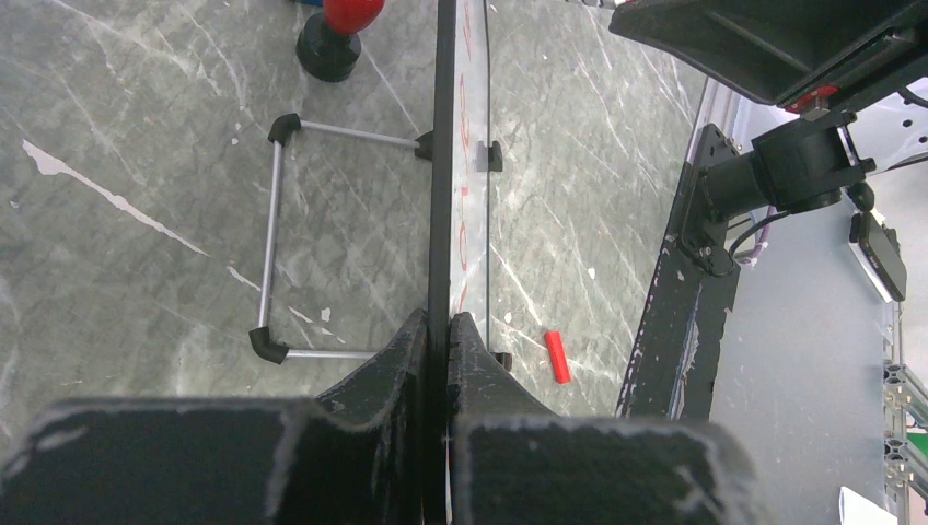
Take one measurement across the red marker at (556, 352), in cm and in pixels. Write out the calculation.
Physical span ≈ 4.2 cm
Edge pixels: (551, 332), (564, 383)
Span in pixels = √((564 − 551)² + (383 − 332)²) = 53 px
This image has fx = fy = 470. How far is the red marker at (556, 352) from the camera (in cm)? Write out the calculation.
Depth = focal length × physical span / span in pixels = 470 × 4.2 / 53 = 37.2 cm
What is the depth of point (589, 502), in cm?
3.0
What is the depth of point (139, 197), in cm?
25.6
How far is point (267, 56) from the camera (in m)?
0.311
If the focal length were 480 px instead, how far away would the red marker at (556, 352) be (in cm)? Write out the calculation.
Depth = focal length × physical span / span in pixels = 480 × 4.2 / 53 = 38.0 cm
